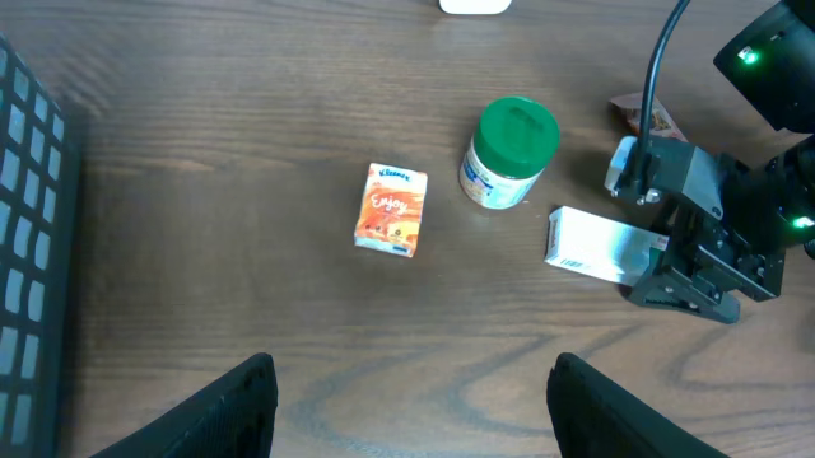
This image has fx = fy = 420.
How far off are the gripper fingertips from the green-lidded jar at (516, 139)? -> 267 mm
